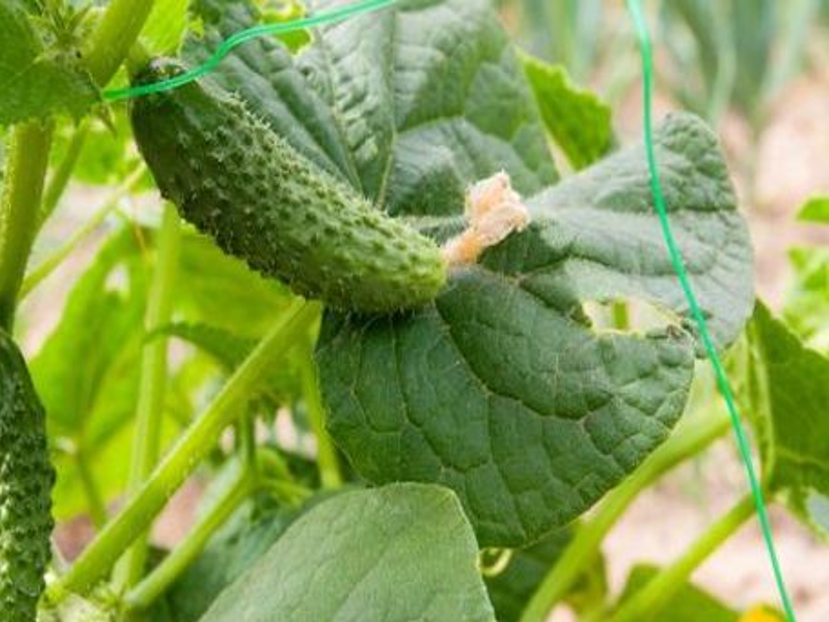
Need depth of the large green leaf at (540, 348) from the camera. -> 68.5 centimetres
Need depth of the small young cucumber at (277, 204) from the camera. -> 65.8 centimetres
Need depth of the surface at (411, 506) from the camera. -> 65.3 centimetres
Need depth of the surface at (449, 410) from the camera. -> 68.3 centimetres
Need depth of the surface at (197, 15) from the camera. -> 70.1 centimetres
Need depth of the surface at (439, 584) from the camera. -> 63.7 centimetres
Please determine how far apart the large green leaf at (540, 348) and the small young cucumber at (277, 204) are. -> 8.2 centimetres
dist the surface at (197, 15) to the surface at (439, 584)? -> 17.1 centimetres
